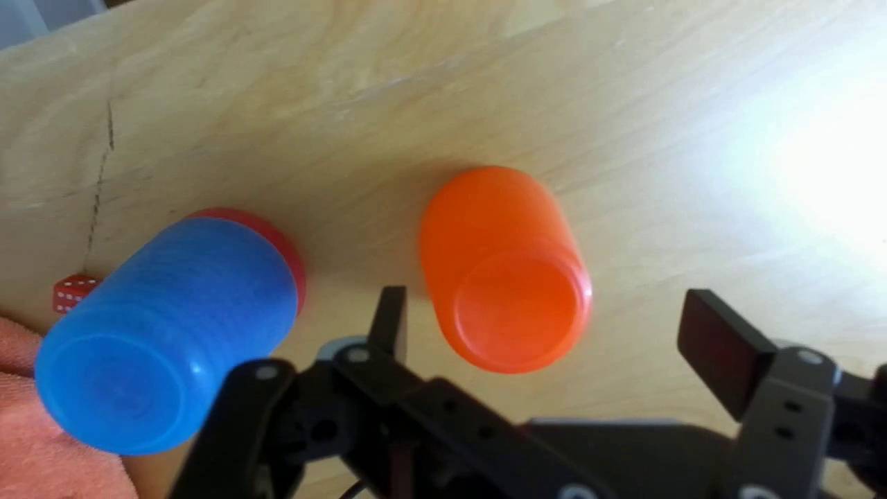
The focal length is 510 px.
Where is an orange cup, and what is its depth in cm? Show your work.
Location: (506, 274)
Edge pixels: (432, 299), (574, 241)
Size in the image = √((574 - 432)² + (299 - 241)²) = 153 px
True size ≈ 5.5 cm
Distance from the camera = focal length × true size / size in the image = 510 × 5.5 / 153 = 18.3 cm
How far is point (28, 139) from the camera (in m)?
0.240
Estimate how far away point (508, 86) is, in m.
0.239
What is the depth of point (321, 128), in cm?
24.2
